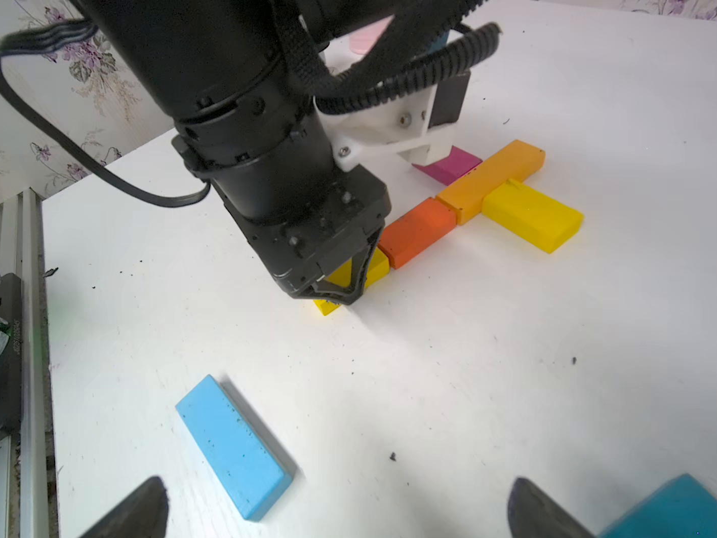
Could you tell me how long the light blue block at pixel <254, 479> is in the real world? Reply in plain English.

Taking its longest dimension, the light blue block at pixel <254, 479> measures about 8.5 centimeters.

Who's farther from the camera here, the light blue block at pixel <254, 479> or the purple block at pixel <450, 174>? Reply in plain English.

Comparing the purple block at pixel <450, 174> and the light blue block at pixel <254, 479>, the more distant object is the purple block.

